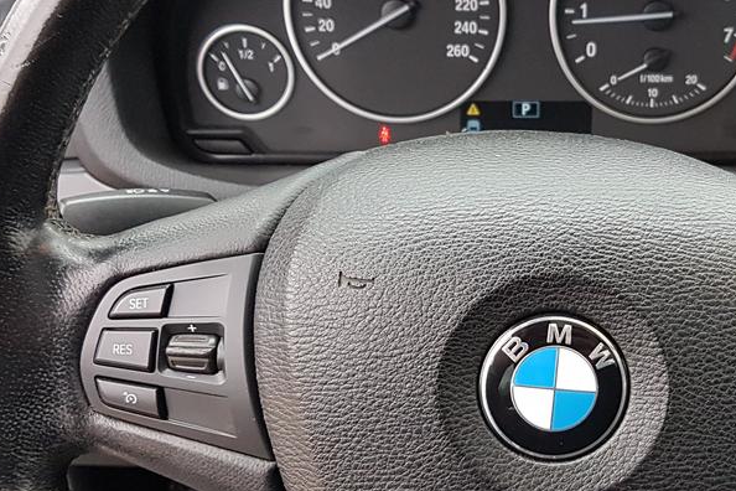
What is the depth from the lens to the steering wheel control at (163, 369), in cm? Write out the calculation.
Edges: (259, 254), (259, 459)
Real size across the view: about 6.5 cm
Size in pixels = 459 - 254 = 205 px
Focal length: about 1190 px
Depth = focal length * real size / size in pixels = 1190 * 6.5 / 205 = 37.7 cm
